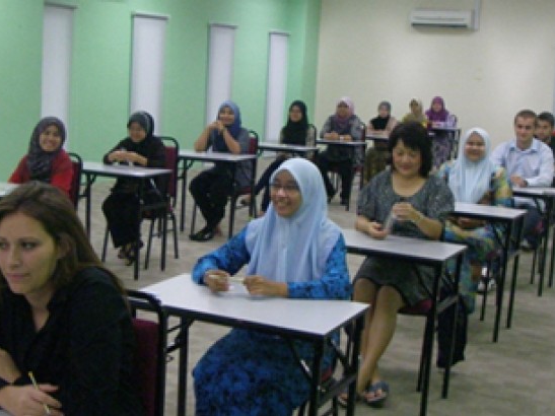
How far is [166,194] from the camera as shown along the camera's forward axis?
670 cm

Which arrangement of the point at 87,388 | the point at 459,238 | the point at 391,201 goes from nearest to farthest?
the point at 87,388 → the point at 391,201 → the point at 459,238

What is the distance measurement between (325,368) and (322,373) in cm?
9

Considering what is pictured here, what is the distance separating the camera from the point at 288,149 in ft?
29.0

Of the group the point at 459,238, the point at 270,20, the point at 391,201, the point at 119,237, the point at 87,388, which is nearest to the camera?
the point at 87,388

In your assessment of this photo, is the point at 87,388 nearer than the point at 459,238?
Yes

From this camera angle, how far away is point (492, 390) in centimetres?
444

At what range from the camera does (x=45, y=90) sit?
33.4 feet

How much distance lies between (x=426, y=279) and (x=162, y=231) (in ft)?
9.33

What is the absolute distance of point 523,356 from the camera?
504 cm

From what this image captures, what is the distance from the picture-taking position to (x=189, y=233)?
7.95 metres

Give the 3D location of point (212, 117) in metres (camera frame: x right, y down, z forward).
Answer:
(-0.92, -1.28, 13.49)

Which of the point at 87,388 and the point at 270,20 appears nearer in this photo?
the point at 87,388

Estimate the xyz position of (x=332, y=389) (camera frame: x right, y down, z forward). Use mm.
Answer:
(163, 540, 2864)

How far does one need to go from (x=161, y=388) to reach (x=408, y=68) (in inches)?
564

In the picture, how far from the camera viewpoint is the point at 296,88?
1602 centimetres

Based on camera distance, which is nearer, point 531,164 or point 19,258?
point 19,258

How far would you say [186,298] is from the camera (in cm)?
288

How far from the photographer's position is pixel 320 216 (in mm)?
3276

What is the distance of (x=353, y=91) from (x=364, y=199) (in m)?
12.0

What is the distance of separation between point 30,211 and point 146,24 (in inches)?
393

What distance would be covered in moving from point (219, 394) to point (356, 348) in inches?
18.1

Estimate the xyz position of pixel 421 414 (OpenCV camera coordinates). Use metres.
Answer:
(0.59, 0.84, 3.93)
